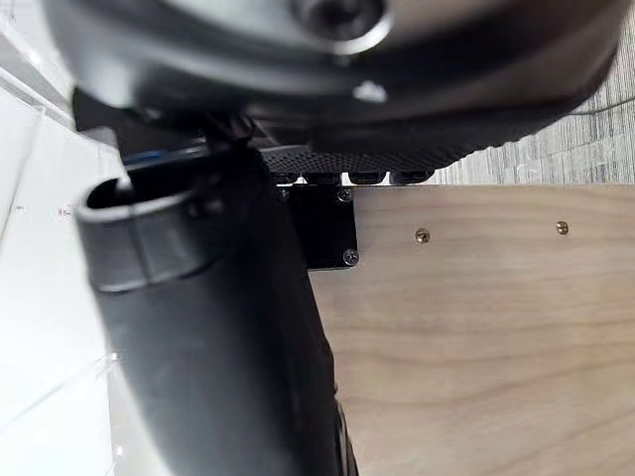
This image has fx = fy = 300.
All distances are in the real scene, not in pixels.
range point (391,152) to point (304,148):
1.9 centimetres
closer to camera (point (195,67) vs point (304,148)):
Point (195,67)
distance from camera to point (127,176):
5.4 centimetres
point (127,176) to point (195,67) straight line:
2.5 centimetres
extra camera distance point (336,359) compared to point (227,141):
8.2 centimetres
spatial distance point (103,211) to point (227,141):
2.3 centimetres
